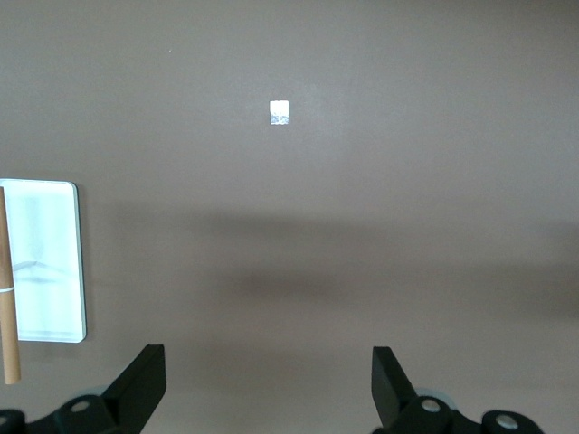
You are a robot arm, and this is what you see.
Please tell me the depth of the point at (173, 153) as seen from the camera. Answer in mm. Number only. 476
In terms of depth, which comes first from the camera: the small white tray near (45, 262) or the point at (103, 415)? point at (103, 415)
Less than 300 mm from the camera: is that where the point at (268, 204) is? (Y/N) N
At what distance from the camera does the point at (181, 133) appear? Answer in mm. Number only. 471
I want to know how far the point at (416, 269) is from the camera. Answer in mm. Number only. 504
